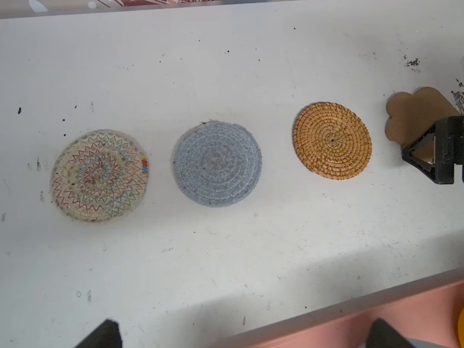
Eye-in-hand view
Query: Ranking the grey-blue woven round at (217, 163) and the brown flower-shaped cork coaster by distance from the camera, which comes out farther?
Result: the brown flower-shaped cork coaster
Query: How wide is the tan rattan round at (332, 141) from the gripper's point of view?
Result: ~4.3 inches
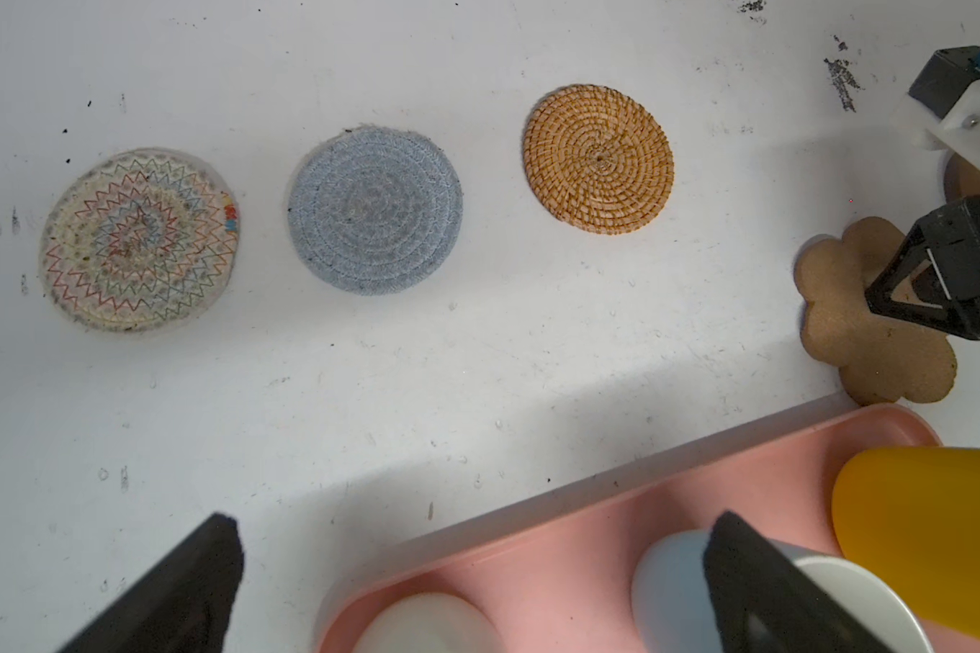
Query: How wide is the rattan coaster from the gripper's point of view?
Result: ~4.3 inches
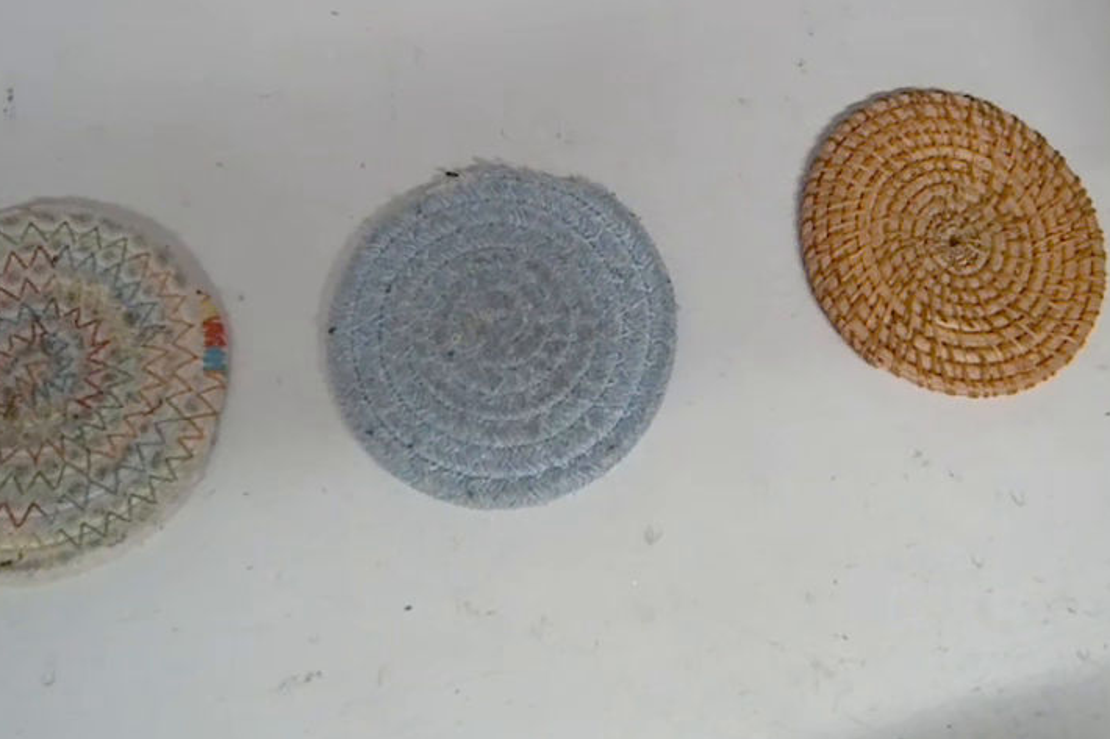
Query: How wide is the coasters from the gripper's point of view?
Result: ~4.3 inches
